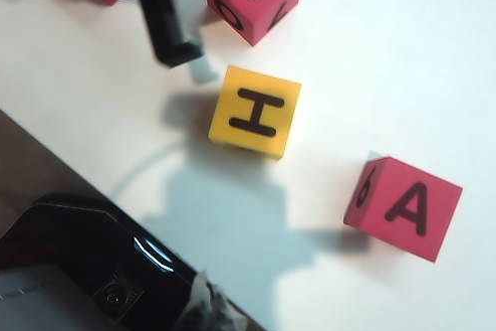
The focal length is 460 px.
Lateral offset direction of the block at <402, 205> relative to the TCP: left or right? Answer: It's right for the block at <402, 205>.
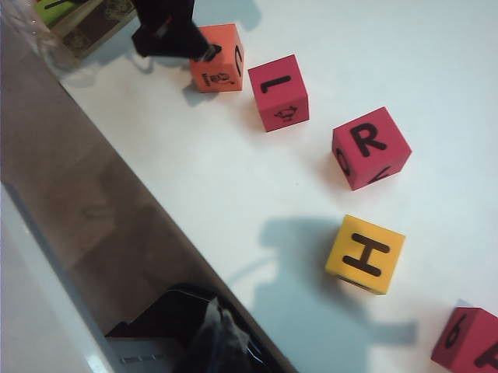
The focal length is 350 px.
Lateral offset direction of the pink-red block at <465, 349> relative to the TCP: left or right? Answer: It's right for the pink-red block at <465, 349>.
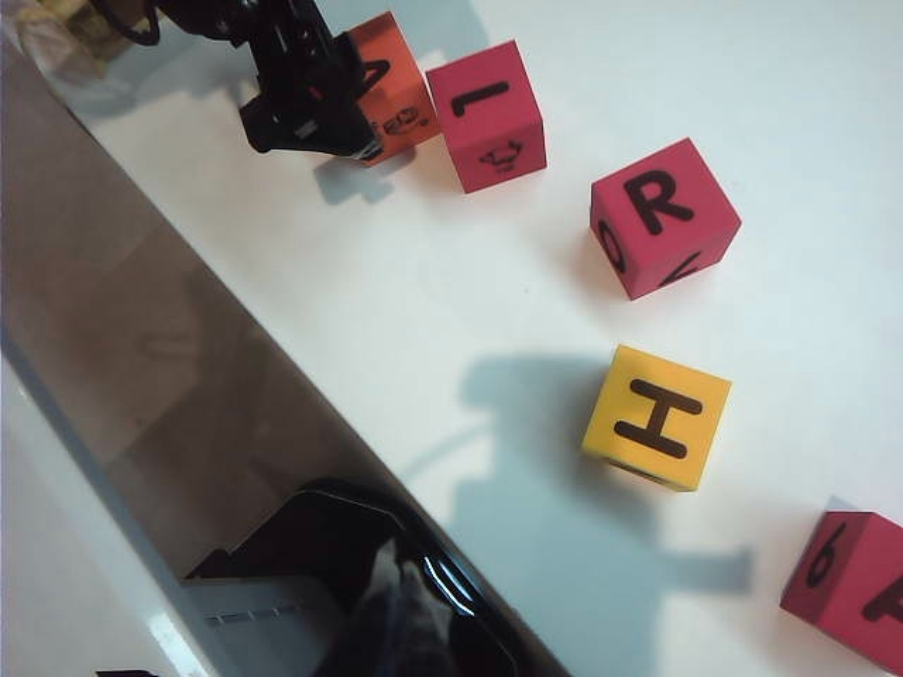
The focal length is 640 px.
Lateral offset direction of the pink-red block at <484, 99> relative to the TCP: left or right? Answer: It's right for the pink-red block at <484, 99>.
